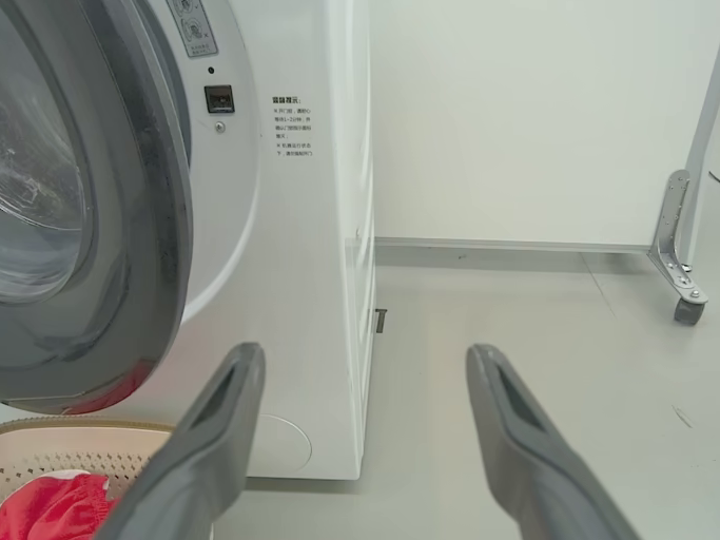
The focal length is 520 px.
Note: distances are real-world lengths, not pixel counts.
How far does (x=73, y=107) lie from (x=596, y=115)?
87.4cm

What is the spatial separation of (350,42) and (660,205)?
778 millimetres

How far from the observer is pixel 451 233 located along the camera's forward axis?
1.077 meters

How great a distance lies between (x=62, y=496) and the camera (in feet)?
1.552

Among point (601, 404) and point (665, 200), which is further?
point (665, 200)

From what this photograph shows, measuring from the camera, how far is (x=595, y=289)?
1056 millimetres

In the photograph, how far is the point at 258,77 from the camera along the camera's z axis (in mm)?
394

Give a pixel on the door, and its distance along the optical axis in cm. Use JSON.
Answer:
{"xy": [133, 249], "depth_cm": 32.0}

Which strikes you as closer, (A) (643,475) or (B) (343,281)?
(B) (343,281)

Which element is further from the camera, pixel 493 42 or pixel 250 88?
pixel 493 42

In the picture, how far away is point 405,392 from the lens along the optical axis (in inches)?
30.71

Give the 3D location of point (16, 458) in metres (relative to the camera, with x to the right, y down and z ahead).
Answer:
(-0.380, 0.204, 0.525)

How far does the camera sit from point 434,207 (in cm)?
105.5

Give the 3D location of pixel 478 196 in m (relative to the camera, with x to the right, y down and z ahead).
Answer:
(0.224, -0.139, 1.038)

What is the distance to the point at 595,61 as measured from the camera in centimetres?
90.8

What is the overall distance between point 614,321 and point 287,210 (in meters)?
0.748

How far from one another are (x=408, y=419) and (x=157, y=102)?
56.7cm

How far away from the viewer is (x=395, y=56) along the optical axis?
93.6 cm
